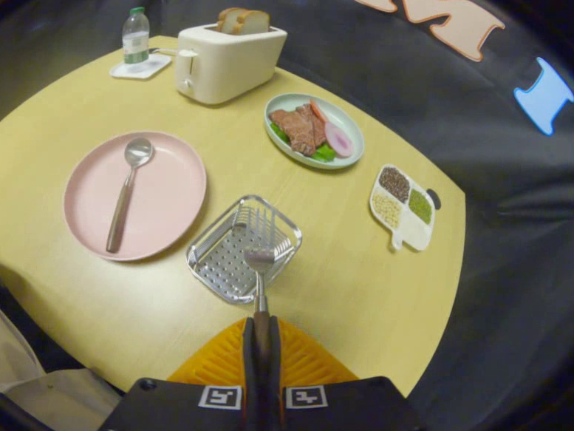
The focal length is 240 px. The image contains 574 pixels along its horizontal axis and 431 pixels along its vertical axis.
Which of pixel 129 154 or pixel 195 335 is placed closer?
pixel 195 335

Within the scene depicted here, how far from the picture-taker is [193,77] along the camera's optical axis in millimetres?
329

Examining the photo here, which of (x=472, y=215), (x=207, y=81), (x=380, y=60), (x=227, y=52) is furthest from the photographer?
(x=472, y=215)

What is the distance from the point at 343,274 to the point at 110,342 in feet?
1.12

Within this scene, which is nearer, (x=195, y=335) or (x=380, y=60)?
(x=195, y=335)

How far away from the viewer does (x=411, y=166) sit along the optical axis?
0.49m

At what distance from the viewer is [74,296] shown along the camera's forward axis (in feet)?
0.69

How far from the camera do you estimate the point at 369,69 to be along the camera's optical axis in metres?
0.50

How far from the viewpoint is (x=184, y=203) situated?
11.61 inches

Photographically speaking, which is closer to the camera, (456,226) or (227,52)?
(227,52)

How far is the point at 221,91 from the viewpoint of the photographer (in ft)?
1.19

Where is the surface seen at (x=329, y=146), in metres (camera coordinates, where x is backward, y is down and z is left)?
(-0.398, -0.135, -0.074)

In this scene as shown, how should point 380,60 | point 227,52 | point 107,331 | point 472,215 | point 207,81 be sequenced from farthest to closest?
1. point 472,215
2. point 380,60
3. point 207,81
4. point 227,52
5. point 107,331

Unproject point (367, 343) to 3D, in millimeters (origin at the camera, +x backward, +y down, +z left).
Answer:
(-299, 214, -125)

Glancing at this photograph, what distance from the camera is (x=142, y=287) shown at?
0.25 meters

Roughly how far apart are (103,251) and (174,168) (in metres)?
0.16

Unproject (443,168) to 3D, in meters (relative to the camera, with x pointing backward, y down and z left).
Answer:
(-0.573, -0.155, -0.447)

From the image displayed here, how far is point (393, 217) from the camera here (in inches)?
15.05

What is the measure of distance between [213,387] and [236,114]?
1.477 ft

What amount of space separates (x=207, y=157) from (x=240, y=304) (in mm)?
249

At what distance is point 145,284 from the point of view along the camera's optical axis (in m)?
0.25

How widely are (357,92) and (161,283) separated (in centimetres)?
68.3

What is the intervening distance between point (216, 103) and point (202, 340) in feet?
1.42
